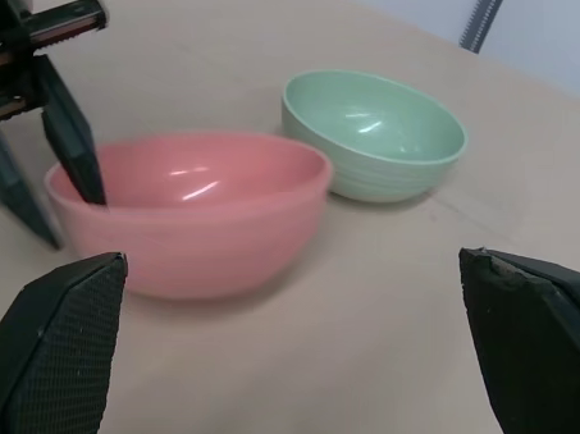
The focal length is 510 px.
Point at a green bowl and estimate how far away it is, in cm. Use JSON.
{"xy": [391, 141], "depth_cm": 39.4}
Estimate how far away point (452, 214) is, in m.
0.351
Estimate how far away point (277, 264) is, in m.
0.232
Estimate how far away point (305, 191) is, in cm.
23.1
